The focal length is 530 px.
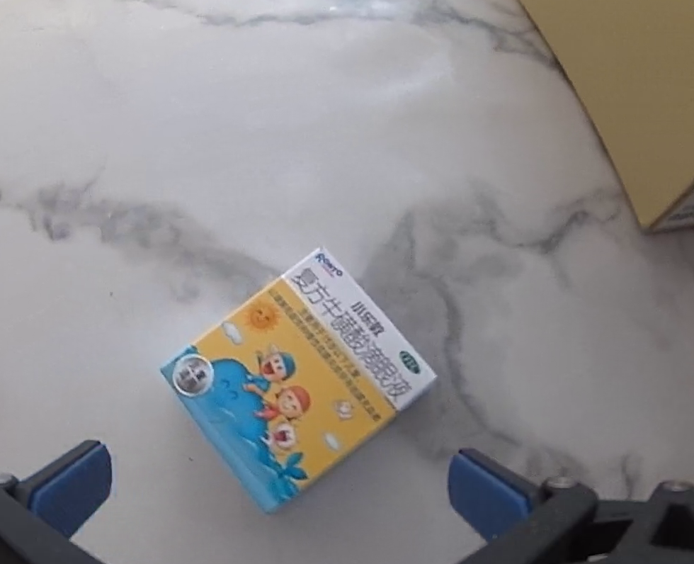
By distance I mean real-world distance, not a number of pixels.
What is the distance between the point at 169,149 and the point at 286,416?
0.151 m

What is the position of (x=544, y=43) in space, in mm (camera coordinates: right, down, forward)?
(125, -148, 288)

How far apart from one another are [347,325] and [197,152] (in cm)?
12.2

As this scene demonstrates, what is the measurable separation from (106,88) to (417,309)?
8.35 inches

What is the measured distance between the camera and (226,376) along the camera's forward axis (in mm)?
186

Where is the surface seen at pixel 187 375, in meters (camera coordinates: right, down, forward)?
(-0.059, 0.034, 0.186)

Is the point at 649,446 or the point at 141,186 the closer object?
the point at 649,446

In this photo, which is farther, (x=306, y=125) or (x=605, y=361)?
(x=306, y=125)

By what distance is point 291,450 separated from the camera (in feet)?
0.584

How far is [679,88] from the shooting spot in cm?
18.1

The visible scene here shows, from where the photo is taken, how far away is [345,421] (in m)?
0.183

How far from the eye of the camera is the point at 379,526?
0.191 m

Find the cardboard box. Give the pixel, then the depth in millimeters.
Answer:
[630, 64], 211 millimeters

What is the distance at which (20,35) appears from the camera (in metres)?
0.290

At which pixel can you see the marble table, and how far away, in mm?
(134,135), 255 mm

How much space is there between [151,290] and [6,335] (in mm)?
78

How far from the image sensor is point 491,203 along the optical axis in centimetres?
24.4

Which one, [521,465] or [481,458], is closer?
[481,458]

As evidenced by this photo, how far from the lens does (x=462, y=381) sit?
0.213m
